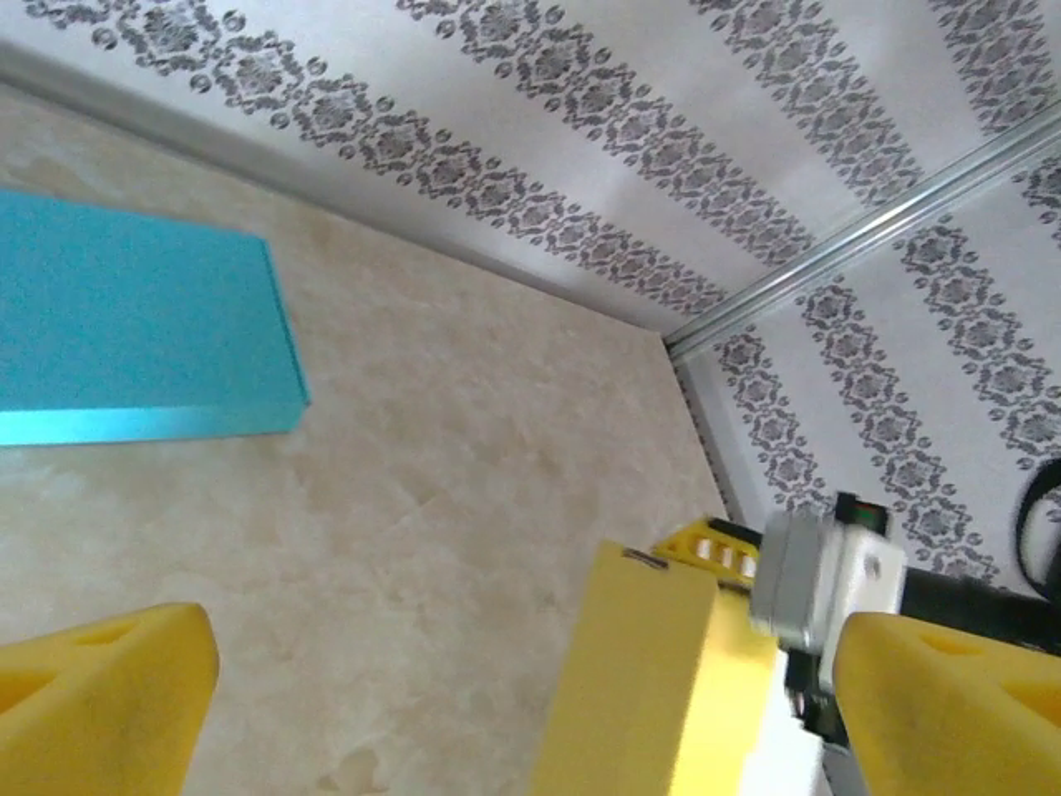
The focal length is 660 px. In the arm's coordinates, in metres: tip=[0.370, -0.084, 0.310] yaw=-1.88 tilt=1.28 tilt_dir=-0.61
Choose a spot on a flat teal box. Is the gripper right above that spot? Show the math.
Flat teal box: at (135, 340)
Going straight down, the gripper lands: below the picture
Offset right in the picture ≈ -0.044 m
Offset up in the picture ≈ 0.220 m
Picture right, in the arm's axes = (cos(yaw), sin(yaw)) = (cos(-1.88), sin(-1.88)) = (-0.304, -0.953)
Picture up, in the arm's axes = (-sin(yaw), cos(yaw)) = (0.953, -0.304)
Move = offset right · picture right + offset up · picture up = -0.044 · (-0.304, -0.953) + 0.220 · (0.953, -0.304) = (0.223, -0.025) m
New position = tip + move = (0.370, -0.084) + (0.223, -0.025) = (0.593, -0.109) m
Length of the move = √(0.223² + (-0.025)²) = 0.224 m
Lined up (within 0.02 m)? 0.224 ≥ 0.02, so no
